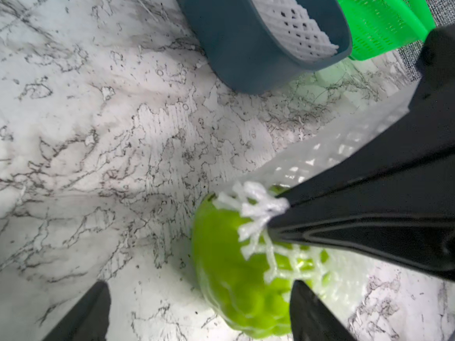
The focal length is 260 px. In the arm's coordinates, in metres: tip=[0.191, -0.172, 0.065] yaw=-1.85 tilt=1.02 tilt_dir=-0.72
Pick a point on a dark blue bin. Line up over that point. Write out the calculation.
Dark blue bin: at (217, 7)
Spot straight below the gripper: (133, 285)
Error right in the picture ≈ 0.031 m
Error up in the picture ≈ 0.169 m
Picture right, in the arm's axes = (cos(yaw), sin(yaw)) = (cos(-1.85), sin(-1.85)) = (-0.276, -0.961)
Picture up, in the arm's axes = (-sin(yaw), cos(yaw)) = (0.961, -0.276)
Move = error right · picture right + error up · picture up = 0.031 · (-0.276, -0.961) + 0.169 · (0.961, -0.276) = (0.154, -0.076) m
Target = tip + move = (0.191, -0.172) + (0.154, -0.076) = (0.345, -0.248) m
Length of the move = √(0.154² + (-0.076)²) = 0.172 m
Lined up before moving (within 0.02 m)? 0.172 ≥ 0.02, so no
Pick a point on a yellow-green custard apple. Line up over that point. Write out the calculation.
Yellow-green custard apple: at (238, 283)
Spot straight below the gripper: (133, 285)
Error right in the picture ≈ 0.026 m
Error up in the picture ≈ 0.001 m
Picture right, in the arm's axes = (cos(yaw), sin(yaw)) = (cos(-1.85), sin(-1.85)) = (-0.276, -0.961)
Picture up, in the arm's axes = (-sin(yaw), cos(yaw)) = (0.961, -0.276)
Move = error right · picture right + error up · picture up = 0.026 · (-0.276, -0.961) + 0.001 · (0.961, -0.276) = (-0.006, -0.025) m
Target = tip + move = (0.191, -0.172) + (-0.006, -0.025) = (0.185, -0.197) m
Length of the move = √((-0.006)² + (-0.025)²) = 0.026 m
Lined up before moving (within 0.02 m)? 0.026 ≥ 0.02, so no
